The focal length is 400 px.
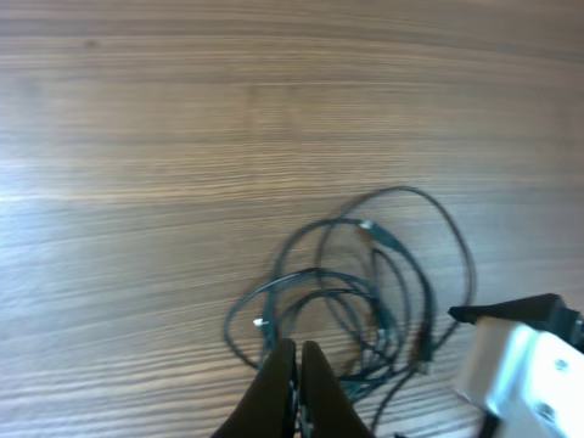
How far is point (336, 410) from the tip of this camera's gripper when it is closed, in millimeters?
35

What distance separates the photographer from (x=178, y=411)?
0.319 meters

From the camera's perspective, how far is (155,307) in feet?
1.047

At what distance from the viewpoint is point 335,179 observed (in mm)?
370

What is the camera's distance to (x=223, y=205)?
33.9cm

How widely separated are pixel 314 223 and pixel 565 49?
388 mm

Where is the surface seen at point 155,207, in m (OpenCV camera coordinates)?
(-0.111, -0.009, 0.324)

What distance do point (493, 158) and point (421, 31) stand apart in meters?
0.156

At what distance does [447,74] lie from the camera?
0.413m

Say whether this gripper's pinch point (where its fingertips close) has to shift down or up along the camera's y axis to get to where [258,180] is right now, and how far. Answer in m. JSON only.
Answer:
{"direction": "up", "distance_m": 0.068}

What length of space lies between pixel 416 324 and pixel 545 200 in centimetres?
21.7

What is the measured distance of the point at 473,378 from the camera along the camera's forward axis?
0.549 feet

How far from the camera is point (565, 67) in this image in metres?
0.462

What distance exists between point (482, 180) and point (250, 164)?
0.252 meters

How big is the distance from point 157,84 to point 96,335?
20.7cm

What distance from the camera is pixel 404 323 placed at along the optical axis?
0.381 metres

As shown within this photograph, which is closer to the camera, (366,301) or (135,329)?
(135,329)

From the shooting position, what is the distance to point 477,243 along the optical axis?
1.348 ft

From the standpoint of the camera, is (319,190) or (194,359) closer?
(194,359)

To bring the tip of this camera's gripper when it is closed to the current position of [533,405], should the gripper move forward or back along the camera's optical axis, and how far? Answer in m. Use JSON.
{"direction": "forward", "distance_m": 0.064}

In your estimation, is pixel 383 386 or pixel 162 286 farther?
pixel 383 386

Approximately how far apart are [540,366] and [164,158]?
0.953ft

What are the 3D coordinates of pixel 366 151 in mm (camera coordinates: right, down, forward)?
(73, -65, 381)

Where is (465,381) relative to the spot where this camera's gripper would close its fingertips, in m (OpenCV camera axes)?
(0.075, 0.038, 0.076)

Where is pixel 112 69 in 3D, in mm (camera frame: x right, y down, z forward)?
(-145, -121, 321)
